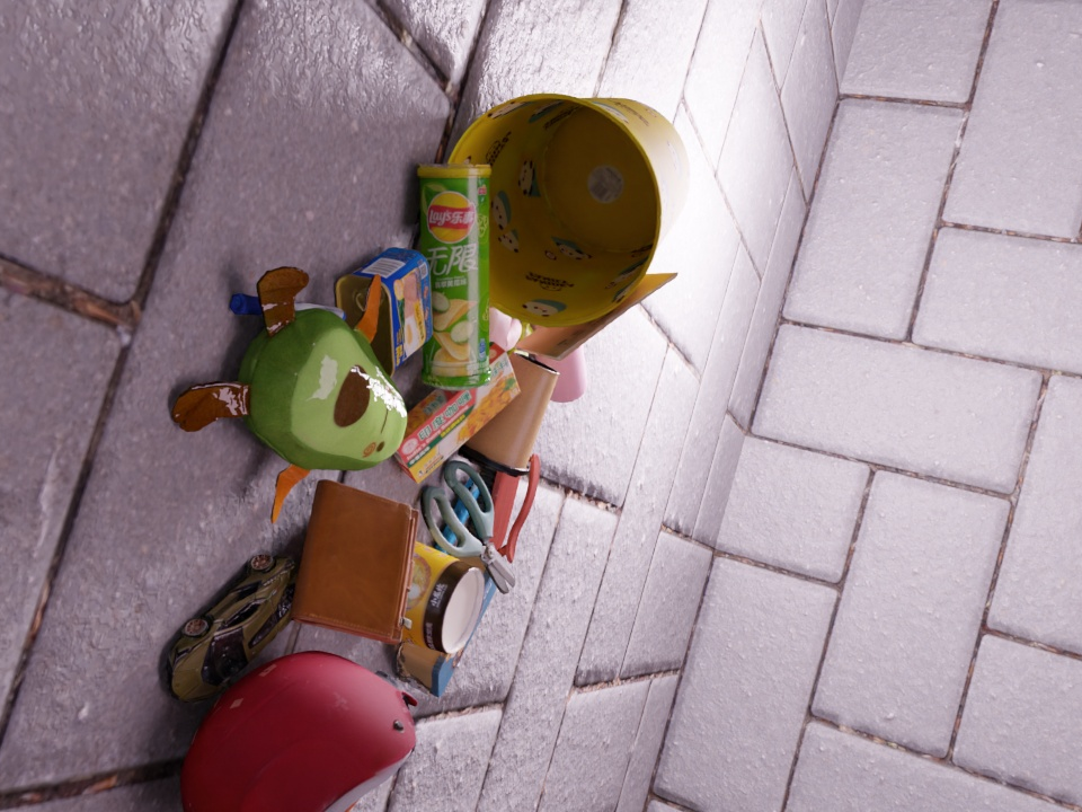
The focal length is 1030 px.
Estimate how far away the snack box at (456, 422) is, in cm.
110.0
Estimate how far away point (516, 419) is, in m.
1.15
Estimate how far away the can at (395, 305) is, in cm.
96.0
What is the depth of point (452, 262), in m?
0.98
